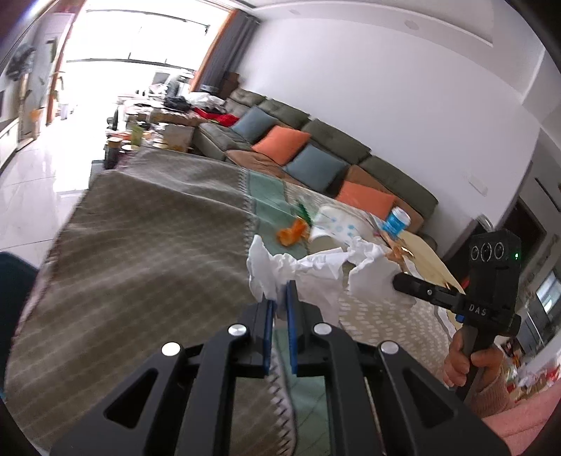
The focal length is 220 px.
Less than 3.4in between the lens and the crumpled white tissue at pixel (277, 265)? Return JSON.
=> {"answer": false}
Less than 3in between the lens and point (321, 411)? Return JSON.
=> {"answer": false}
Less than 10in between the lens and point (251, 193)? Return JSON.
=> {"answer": false}
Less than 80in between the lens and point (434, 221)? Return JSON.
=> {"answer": true}
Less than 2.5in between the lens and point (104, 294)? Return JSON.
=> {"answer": false}
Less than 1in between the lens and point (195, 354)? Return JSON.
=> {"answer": false}
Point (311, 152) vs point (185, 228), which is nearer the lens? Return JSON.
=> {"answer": "point (185, 228)"}
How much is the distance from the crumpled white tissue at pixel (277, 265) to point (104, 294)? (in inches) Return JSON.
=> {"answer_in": 5.3}
